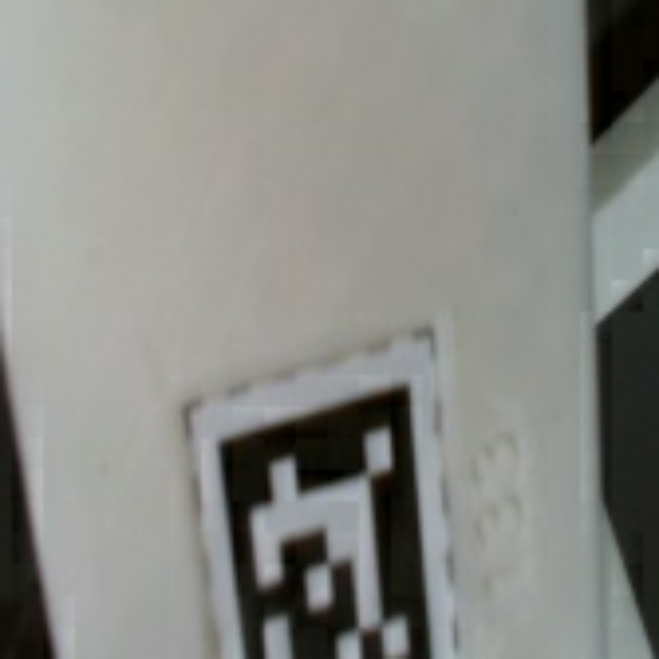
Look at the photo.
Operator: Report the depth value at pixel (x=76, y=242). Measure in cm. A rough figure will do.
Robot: I'd estimate 6cm.
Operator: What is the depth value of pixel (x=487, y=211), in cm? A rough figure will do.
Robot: About 6cm.
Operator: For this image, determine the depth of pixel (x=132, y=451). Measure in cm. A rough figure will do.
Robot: I'd estimate 6cm.
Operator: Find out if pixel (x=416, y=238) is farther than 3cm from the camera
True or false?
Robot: true
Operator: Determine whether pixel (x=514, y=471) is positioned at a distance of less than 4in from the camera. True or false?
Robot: true
